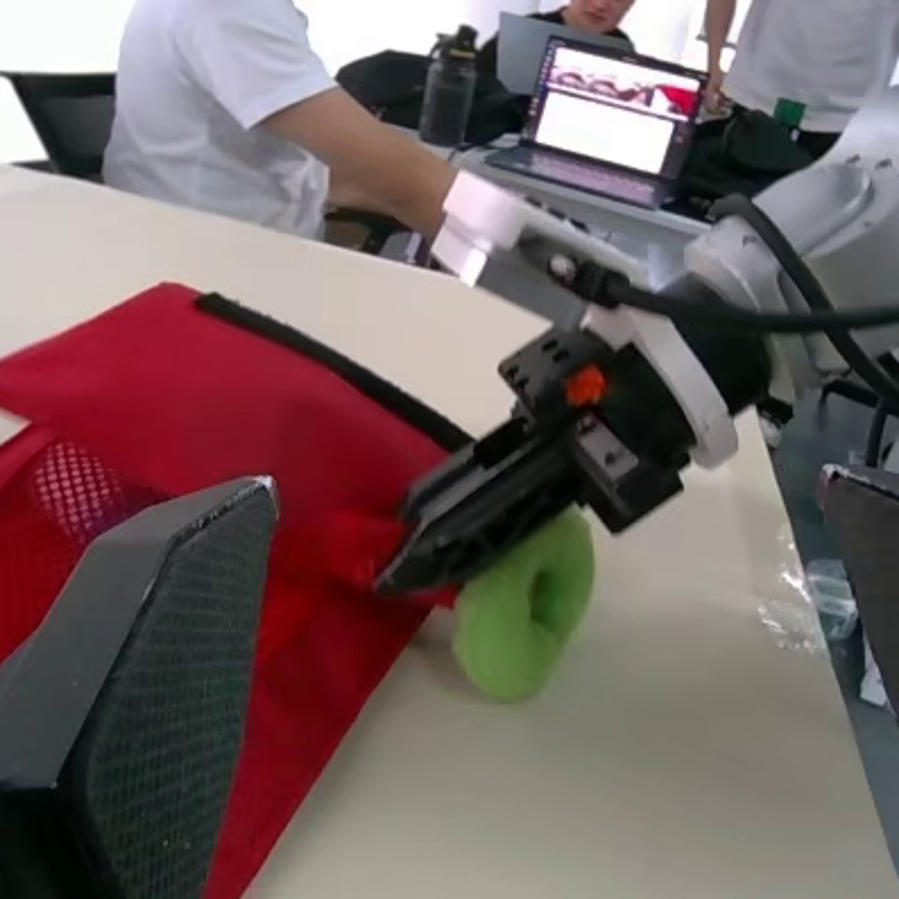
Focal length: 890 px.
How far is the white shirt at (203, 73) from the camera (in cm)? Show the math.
Real span: about 22.9 cm
Edges: (121, 61), (323, 91)
Apparent span = sqrt((323 - 121)^2 + (91 - 61)^2) = 204 px
Distance from the camera = focal length * real span / apparent span = 890 * 22.9 / 204 = 99.9 cm
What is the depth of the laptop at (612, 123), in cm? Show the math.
Real span: about 25.6 cm
Edges: (534, 102), (689, 144)
Apparent span = sqrt((689 - 534)^2 + (144 - 102)^2) = 161 px
Distance from the camera = focal length * real span / apparent span = 890 * 25.6 / 161 = 141.5 cm
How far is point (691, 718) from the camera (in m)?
0.30
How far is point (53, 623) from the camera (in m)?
0.07
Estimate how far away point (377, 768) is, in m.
0.25
